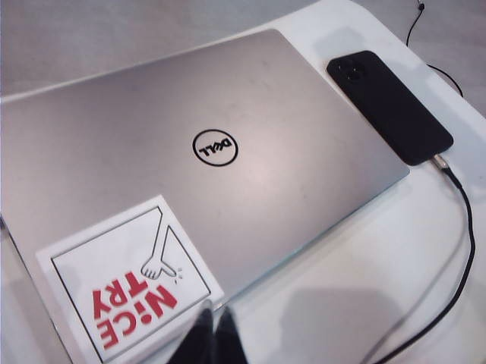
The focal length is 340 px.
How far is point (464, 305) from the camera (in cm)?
30.0
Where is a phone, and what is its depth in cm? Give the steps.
Position in the image: (387, 106)
Endpoints: (346, 55), (433, 155)
Size in the image = √((433 - 346)² + (155 - 55)²) = 133 px
Real size ≈ 16.2 cm
Depth = focal length × real size / size in the image = 340 × 16.2 / 133 = 41.4 cm
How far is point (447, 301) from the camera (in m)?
0.299
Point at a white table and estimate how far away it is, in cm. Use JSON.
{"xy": [364, 288], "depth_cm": 28.7}
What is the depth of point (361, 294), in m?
0.283
